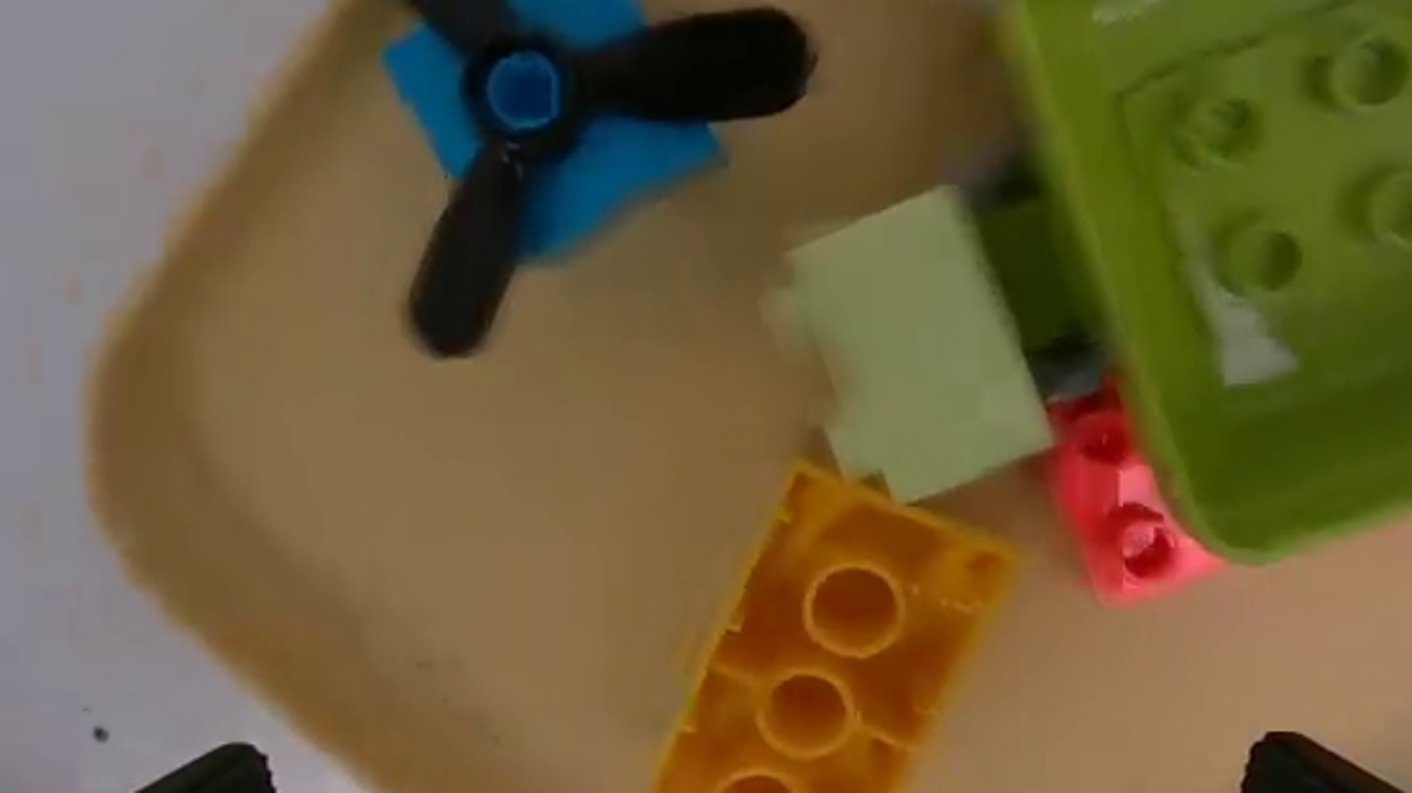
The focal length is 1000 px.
How long is the light green block located at <896, 303> in actual size?
It's about 3.4 cm long.
What distance is the small yellow block located at <868, 597> from the camera at?
13.5 cm.
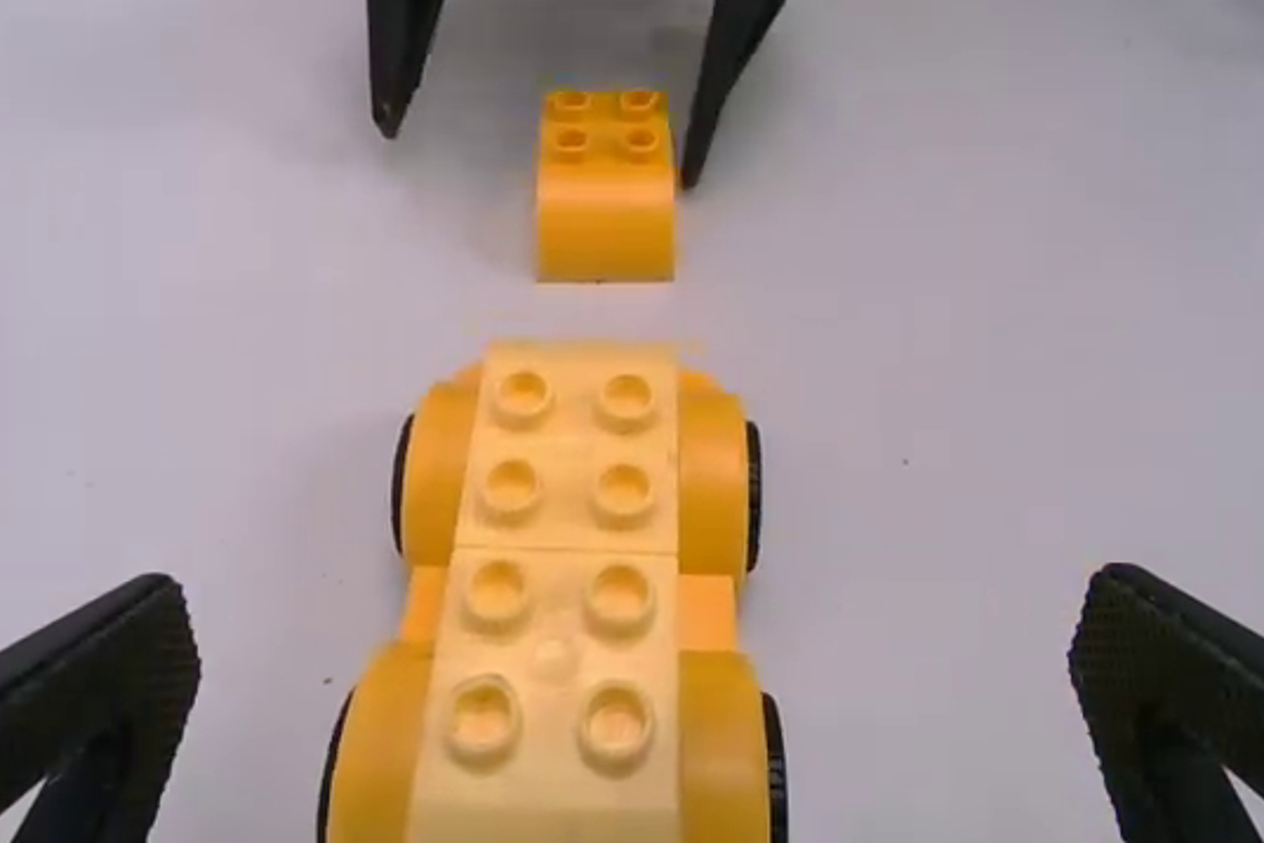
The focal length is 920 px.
What distance is the light yellow block located at <573, 469> from the camera at?
13.9 cm.
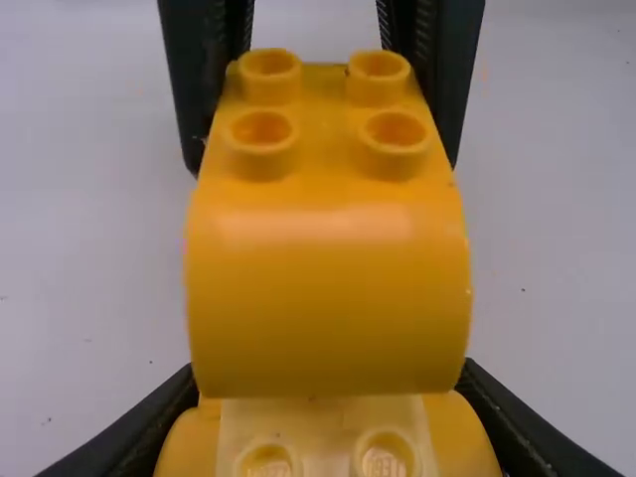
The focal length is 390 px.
What distance is the yellow block located at <328, 280> from the camera at?
4.6 cm.
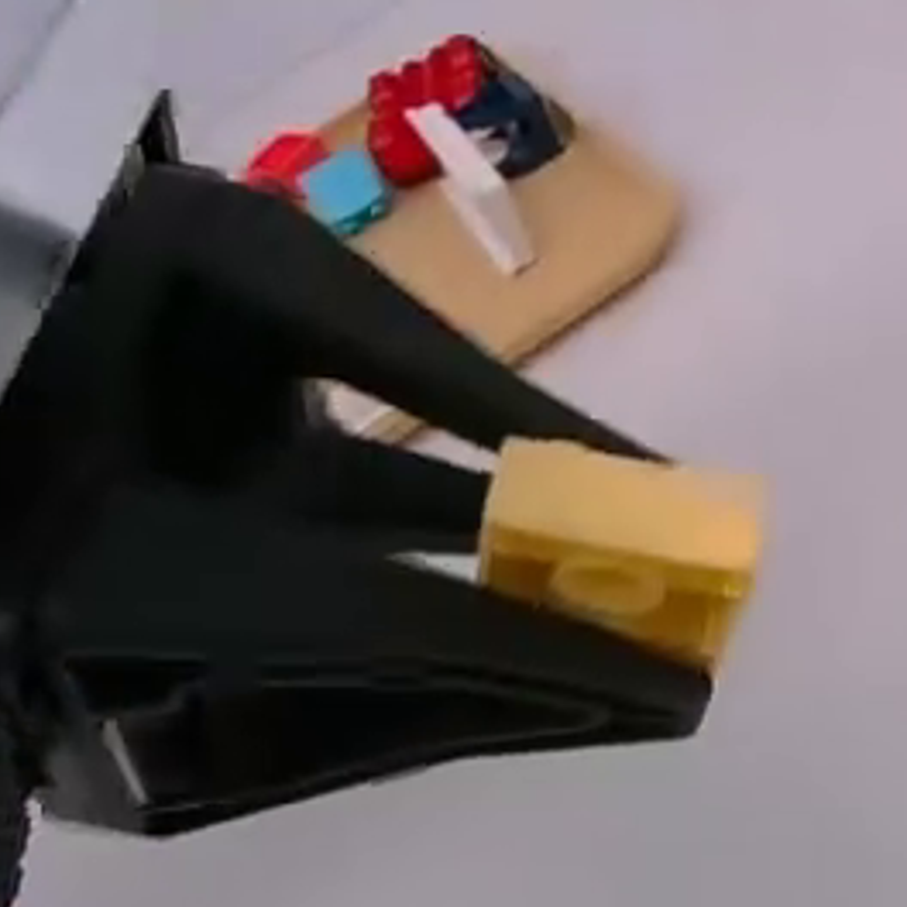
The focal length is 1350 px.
What distance is the yellow studded block located at <640, 547> from the camera at?
15.5 cm.
